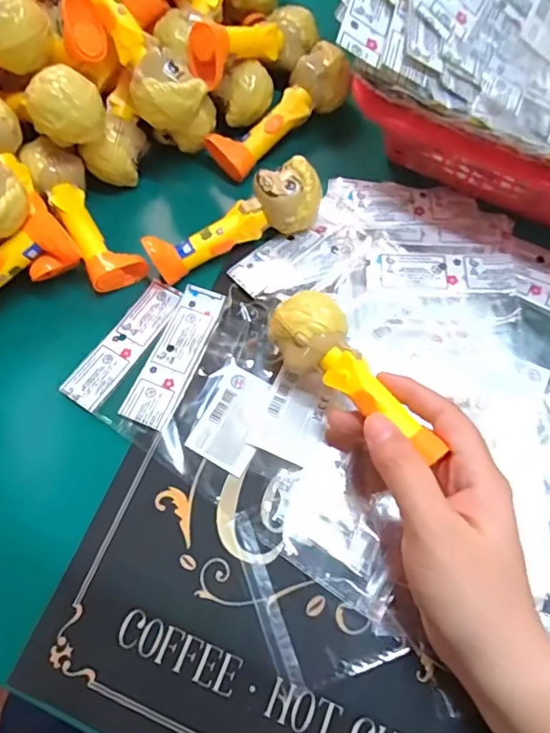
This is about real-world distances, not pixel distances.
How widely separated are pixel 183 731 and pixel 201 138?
37.2 cm

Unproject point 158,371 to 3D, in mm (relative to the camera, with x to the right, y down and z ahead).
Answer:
(-75, 3, 333)

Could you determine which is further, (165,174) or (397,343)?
(165,174)

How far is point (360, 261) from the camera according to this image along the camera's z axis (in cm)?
35.2

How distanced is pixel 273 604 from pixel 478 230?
0.924 feet

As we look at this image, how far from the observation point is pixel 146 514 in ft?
1.009

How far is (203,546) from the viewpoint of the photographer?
0.980 ft

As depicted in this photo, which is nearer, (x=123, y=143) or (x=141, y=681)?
(x=141, y=681)

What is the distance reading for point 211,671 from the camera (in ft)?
0.907

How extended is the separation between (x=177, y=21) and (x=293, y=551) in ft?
1.147

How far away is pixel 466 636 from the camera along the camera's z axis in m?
0.216

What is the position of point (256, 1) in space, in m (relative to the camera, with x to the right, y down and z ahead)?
(-0.014, -0.277, 0.392)

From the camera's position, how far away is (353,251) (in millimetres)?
356

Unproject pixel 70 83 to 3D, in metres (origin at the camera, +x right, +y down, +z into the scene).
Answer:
(-0.126, -0.174, 0.318)

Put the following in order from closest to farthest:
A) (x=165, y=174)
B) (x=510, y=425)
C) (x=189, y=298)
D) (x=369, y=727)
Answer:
(x=369, y=727) < (x=510, y=425) < (x=189, y=298) < (x=165, y=174)

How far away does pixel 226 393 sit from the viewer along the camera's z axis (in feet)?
1.079

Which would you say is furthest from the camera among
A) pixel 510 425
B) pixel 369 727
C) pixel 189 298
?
pixel 189 298

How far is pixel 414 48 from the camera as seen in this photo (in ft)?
0.951

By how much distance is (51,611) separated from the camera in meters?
0.289

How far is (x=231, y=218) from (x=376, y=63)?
0.416 ft

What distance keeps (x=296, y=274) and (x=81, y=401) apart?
0.165m

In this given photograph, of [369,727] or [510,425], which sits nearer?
[369,727]

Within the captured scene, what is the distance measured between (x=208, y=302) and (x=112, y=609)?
0.194 m
